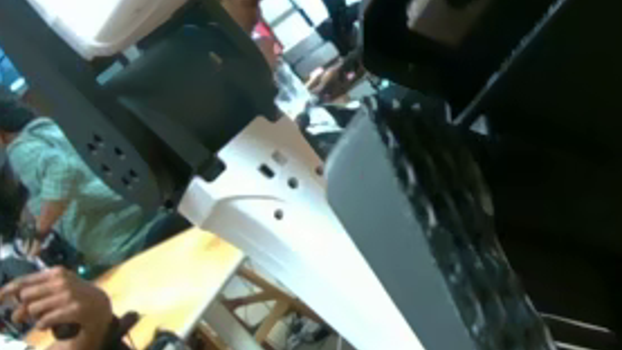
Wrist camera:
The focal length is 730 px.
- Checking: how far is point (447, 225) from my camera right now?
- Roughly 9.1 centimeters from the viewpoint.
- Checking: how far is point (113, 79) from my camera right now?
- Roughly 34.9 centimeters from the viewpoint.
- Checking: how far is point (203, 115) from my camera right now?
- Roughly 36.1 centimeters from the viewpoint.
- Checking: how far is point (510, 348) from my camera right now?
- Roughly 8.4 centimeters from the viewpoint.
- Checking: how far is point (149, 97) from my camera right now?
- Roughly 35.3 centimeters from the viewpoint.
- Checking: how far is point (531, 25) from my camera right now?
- Roughly 10.2 centimeters from the viewpoint.
